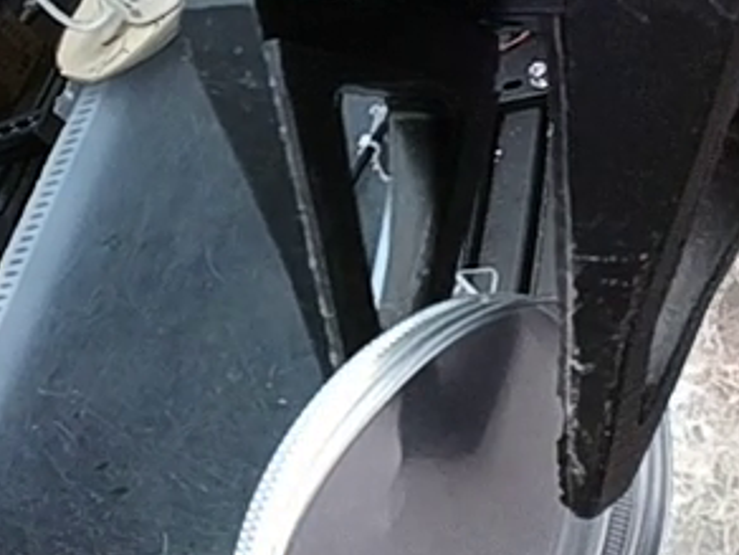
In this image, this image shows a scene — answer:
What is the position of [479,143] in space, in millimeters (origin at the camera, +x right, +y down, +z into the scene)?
(20, -24, 157)

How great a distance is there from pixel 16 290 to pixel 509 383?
0.584m

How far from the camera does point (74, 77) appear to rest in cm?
73.4

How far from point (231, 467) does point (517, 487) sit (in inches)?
12.78

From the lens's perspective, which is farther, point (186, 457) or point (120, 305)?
point (120, 305)

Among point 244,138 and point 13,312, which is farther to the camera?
point 13,312

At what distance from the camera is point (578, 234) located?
0.099 metres

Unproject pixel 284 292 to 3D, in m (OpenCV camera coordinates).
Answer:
(-0.046, 0.008, 0.470)

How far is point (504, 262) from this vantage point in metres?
0.403

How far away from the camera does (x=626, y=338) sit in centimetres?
10.2

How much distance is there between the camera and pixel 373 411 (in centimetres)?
10.3

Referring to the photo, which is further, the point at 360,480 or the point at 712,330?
the point at 712,330

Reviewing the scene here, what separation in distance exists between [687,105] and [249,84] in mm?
63

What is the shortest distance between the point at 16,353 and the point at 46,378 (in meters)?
0.054

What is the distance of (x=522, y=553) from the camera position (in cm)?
12.5

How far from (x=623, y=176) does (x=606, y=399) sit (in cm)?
3.0

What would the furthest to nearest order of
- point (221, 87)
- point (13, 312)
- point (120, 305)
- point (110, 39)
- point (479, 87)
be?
1. point (110, 39)
2. point (13, 312)
3. point (120, 305)
4. point (479, 87)
5. point (221, 87)

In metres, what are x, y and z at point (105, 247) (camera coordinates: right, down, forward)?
(-0.185, -0.020, 0.590)

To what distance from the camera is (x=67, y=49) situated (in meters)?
0.758

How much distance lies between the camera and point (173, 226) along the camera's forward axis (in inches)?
21.84

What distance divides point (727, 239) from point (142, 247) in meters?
0.486

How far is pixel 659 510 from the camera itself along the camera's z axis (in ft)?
0.440

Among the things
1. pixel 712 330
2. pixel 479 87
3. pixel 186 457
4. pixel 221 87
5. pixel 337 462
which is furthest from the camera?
pixel 186 457
